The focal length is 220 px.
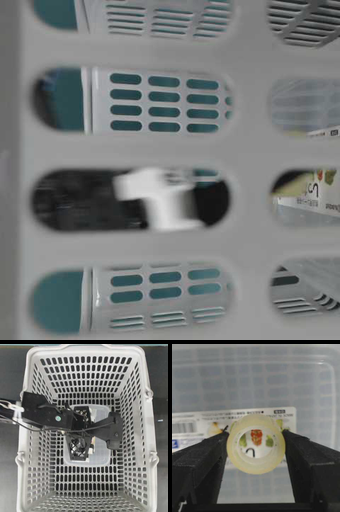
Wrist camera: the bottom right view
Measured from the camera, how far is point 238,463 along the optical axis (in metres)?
0.157

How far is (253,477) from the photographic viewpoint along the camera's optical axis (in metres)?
0.200

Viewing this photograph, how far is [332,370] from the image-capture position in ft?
0.557

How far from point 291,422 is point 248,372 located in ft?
0.176

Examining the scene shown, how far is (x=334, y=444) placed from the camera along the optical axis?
188 mm

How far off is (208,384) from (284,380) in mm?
60

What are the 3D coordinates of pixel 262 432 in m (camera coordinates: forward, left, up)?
(0.185, -0.005, -0.004)

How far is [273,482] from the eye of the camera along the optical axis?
7.89 inches

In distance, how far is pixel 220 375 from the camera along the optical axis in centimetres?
17.4

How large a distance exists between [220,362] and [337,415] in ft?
0.335

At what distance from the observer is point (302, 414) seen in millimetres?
181

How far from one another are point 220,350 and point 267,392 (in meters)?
0.047

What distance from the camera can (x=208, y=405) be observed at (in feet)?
0.593

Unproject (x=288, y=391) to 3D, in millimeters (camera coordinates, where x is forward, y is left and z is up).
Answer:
(176, -26, 29)

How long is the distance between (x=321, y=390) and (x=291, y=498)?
10.2 cm

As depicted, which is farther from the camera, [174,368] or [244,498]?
[244,498]

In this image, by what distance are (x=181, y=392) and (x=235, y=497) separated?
10.5 cm

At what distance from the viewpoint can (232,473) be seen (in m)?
0.199

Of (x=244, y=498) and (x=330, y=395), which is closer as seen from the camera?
(x=330, y=395)

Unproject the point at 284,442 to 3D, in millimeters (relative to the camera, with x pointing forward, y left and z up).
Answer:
(155, -20, -10)
